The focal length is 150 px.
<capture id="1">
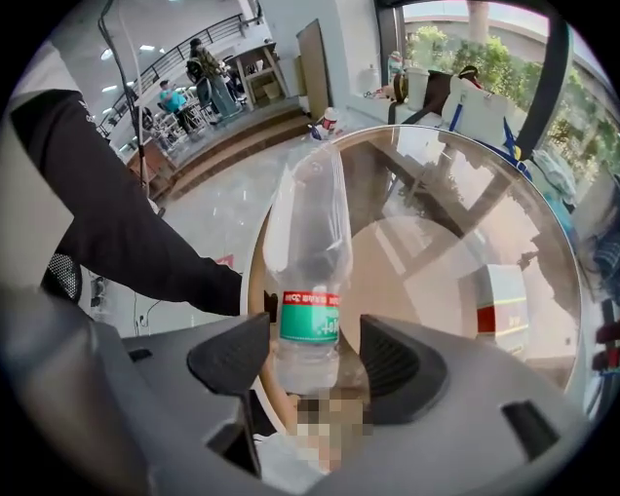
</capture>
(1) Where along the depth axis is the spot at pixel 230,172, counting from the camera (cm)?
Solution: 117.0
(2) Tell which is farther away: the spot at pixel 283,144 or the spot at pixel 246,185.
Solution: spot at pixel 283,144
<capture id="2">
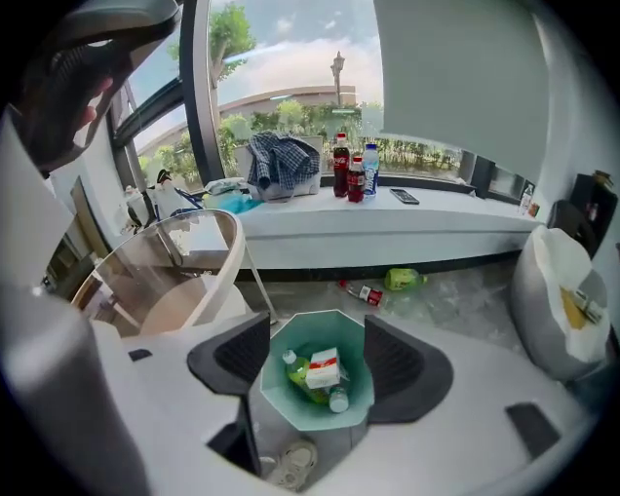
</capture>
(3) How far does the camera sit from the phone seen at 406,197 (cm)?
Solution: 53.0
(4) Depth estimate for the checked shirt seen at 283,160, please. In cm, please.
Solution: 46.9
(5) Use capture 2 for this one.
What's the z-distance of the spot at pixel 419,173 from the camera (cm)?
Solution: 69.4
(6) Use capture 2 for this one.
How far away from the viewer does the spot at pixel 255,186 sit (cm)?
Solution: 50.5
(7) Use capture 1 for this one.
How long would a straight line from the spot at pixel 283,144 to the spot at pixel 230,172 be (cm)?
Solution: 55.9
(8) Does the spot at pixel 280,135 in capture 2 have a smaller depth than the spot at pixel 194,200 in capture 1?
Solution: yes
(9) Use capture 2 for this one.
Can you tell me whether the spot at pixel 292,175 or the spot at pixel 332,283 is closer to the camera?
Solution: spot at pixel 292,175
